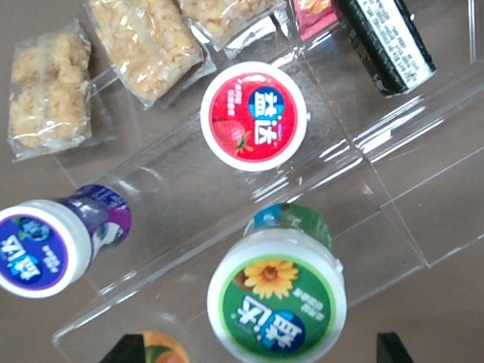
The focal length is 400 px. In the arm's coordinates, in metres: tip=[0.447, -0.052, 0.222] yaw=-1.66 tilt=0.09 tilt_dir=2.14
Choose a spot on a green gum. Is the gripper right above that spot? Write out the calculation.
Green gum: pixel (277, 298)
Going straight down, the gripper lands at: (265, 335)
Error right in the picture ~ 0.005 m
Error up in the picture ~ 0.015 m
Picture right, in the arm's axes = (cos(yaw), sin(yaw)) = (cos(-1.66), sin(-1.66)) = (-0.089, -0.996)
Picture up, in the arm's axes = (-sin(yaw), cos(yaw)) = (0.996, -0.089)
Move = error right * picture right + error up * picture up = 0.005 * (-0.089, -0.996) + 0.015 * (0.996, -0.089) = (0.014, -0.006) m
Goal = tip + move = (0.447, -0.052) + (0.014, -0.006) = (0.461, -0.058) m
Length of the move = sqrt(0.014**2 + (-0.006)**2) = 0.015 m
Lined up (within 0.02 m)? 0.015 < 0.02, so yes
